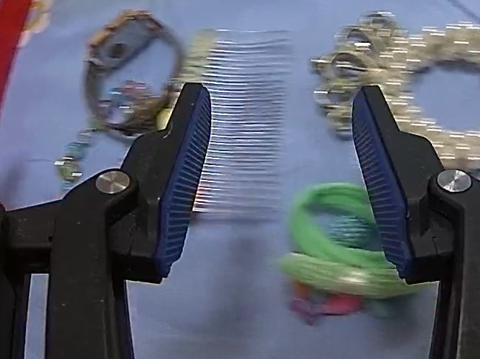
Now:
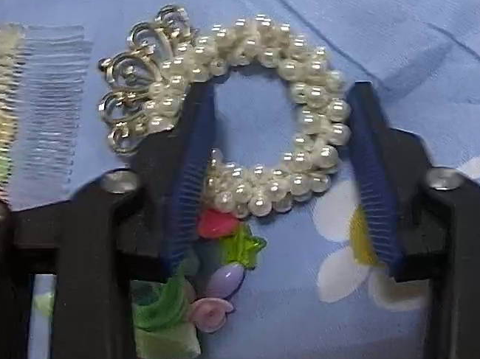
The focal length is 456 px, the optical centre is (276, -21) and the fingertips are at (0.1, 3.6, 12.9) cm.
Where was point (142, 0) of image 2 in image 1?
[337, 9]
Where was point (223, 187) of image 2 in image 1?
[445, 148]
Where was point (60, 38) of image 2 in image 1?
[257, 42]
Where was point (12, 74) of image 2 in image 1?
[207, 74]
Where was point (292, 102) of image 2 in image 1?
out of view
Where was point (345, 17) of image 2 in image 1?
out of view
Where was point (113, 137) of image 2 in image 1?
[332, 124]
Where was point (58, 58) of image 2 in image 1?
[257, 59]
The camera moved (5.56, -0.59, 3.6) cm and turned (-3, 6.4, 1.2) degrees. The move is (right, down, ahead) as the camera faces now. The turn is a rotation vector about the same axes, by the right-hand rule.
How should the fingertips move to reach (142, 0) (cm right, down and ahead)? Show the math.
Same point in image 1: (337, 9)
Lens distortion: small
Corrected for the turn = (337, 9) rotated by (3, -6.4, -1.2) degrees = (286, -16)
Parallax in x = 286 - 142 = 144 px
Pixels from centre = 286 - 276 = 10 px
Depth = (focal length × move right - pixels from centre × move ahead) / parallax = (456 × 5.56 - 10 × 3.6) / 144 = (2535.36 - 36) / 144 = 2499.36 / 144 = 17.4 cm
Right of the camera ≈ -5.3 cm
Down from the camera ≈ 0.8 cm
Offset = (right, down, depth) - fingertips = (-5.3, 0.8, 17.4) - (0.1, 3.6, 12.9) = (-5.4, -2.8, 4.5) cm
Between the fingers? no
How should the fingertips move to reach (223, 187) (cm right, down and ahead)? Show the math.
Same point in image 1: (445, 148)
Lens distortion: too large to triangulate
Depth by eye ≈ 11.4 cm
Right of the camera ≈ -1.4 cm
Down from the camera ≈ 5.7 cm
Offset = (right, down, depth) - fingertips = (-1.4, 5.7, 11.4) - (0.1, 3.6, 12.9) = (-1.5, 2.1, -1.5) cm
Between the fingers? maybe
